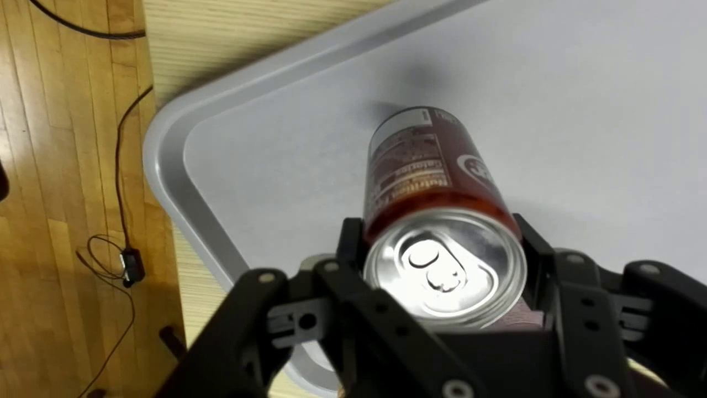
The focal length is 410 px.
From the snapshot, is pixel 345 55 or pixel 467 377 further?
pixel 345 55

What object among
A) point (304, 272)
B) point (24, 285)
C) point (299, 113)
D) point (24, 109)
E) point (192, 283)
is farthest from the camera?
point (24, 285)

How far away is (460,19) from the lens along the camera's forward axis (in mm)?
222

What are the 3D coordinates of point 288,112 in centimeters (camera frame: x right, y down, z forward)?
(-4.3, -5.5, 25.5)

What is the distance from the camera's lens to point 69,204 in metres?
1.159

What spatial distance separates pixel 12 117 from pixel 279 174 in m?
1.133

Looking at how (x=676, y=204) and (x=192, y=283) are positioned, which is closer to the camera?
(x=676, y=204)

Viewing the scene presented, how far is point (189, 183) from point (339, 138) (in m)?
0.109

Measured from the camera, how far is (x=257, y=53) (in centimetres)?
23.9

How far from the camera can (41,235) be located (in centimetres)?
122.1

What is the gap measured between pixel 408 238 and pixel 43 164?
129.7 centimetres

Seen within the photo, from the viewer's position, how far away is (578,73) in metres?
0.236

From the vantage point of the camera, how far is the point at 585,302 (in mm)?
98

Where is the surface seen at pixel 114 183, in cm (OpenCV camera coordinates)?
(-66.5, -4.4, 111.5)

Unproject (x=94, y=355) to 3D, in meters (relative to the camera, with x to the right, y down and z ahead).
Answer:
(-0.957, 0.569, 1.480)

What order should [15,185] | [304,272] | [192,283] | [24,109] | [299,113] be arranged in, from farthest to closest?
[15,185] → [24,109] → [192,283] → [299,113] → [304,272]

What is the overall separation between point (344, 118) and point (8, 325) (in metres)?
1.768

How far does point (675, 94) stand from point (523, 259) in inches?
7.43

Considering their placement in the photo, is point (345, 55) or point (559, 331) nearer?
point (559, 331)

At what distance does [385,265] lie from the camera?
14.0cm

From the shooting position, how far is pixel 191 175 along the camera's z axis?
0.277 m

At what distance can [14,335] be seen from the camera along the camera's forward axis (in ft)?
4.780

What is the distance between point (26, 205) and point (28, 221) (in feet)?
0.181
